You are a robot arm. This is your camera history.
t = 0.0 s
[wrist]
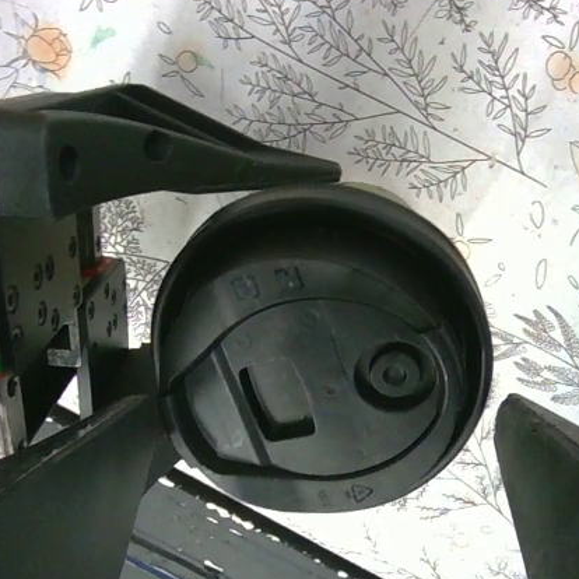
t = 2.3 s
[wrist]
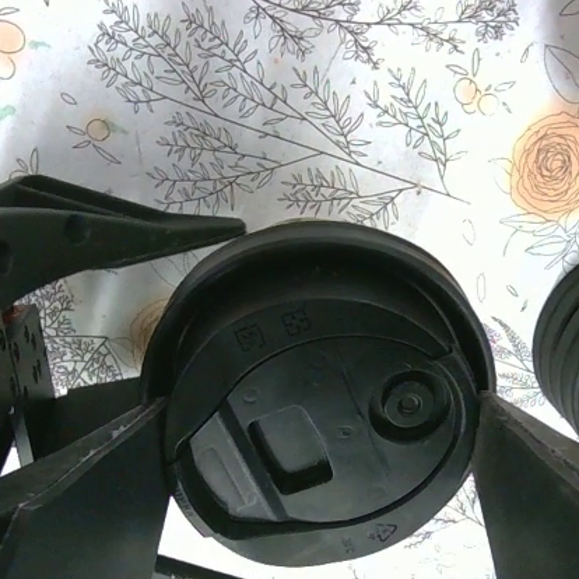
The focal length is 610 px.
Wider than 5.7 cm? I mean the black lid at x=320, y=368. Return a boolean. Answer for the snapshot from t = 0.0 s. True
